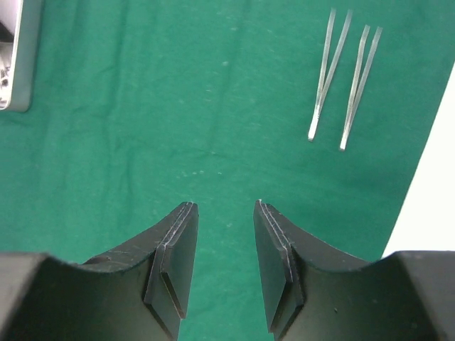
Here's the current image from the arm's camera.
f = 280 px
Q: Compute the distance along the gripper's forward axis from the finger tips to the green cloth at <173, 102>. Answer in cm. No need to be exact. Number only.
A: 19
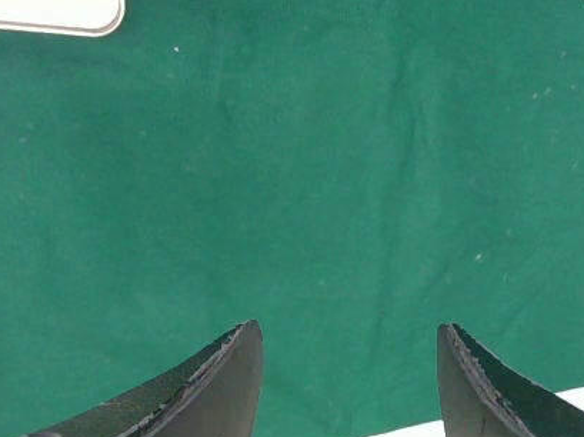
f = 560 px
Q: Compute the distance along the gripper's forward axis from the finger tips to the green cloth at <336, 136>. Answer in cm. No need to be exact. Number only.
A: 18
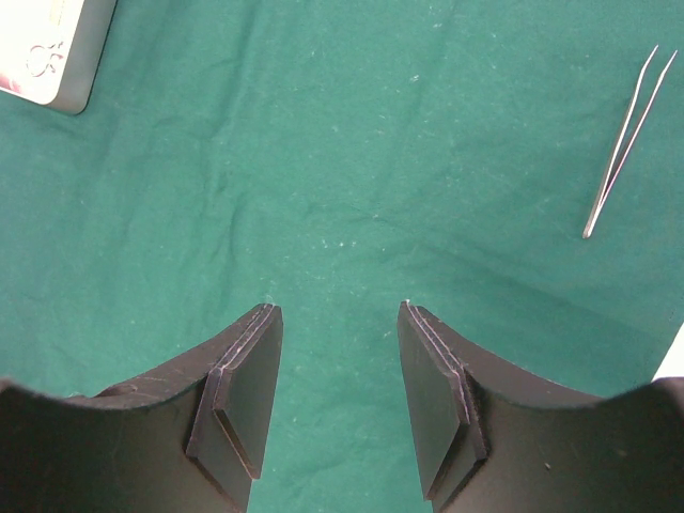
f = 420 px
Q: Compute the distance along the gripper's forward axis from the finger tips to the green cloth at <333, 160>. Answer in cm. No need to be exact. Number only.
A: 17
